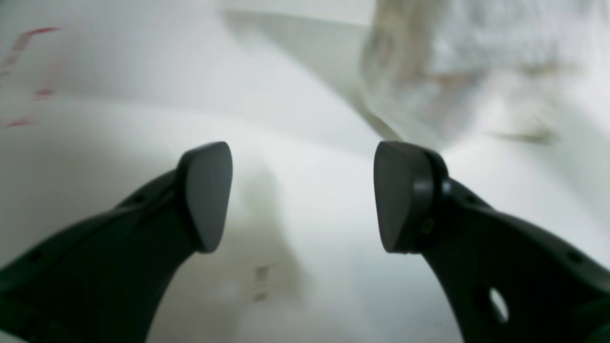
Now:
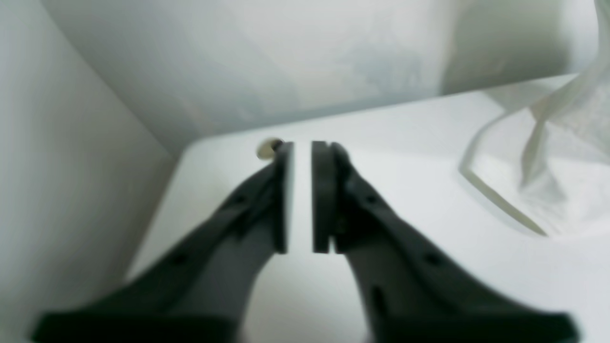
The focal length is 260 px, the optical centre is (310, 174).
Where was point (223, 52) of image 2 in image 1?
out of view
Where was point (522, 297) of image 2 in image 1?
[366, 110]
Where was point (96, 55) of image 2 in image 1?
out of view
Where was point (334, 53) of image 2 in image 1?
out of view
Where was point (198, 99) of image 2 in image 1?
out of view
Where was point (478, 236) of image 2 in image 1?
[335, 60]
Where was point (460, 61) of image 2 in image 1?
out of view
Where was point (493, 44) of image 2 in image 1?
out of view
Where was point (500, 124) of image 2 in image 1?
out of view
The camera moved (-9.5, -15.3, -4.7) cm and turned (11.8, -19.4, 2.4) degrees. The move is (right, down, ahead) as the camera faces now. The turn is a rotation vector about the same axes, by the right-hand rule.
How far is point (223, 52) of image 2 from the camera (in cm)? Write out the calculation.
Match in image 1: out of view, so can't triangulate
Depth by eye ≈ 52.2 cm
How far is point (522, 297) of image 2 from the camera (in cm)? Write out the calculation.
Match in image 1: (366, 110)
Lens distortion: small
Without the rotation = (366, 110) rotated by (-11.8, 19.4, -2.4) degrees = (464, 156)
Parallax in y = 156 - 297 = -141 px
Pixels from centre = 156 - 174 = -18 px
Depth = (focal length * move down - pixels from centre * move ahead) / parallax = (260 * (-15.3) - (-18) * (-4.7)) / (-141) = (-3978 - 84.6) / (-141) = -4062.6 / (-141) = 28.8 cm
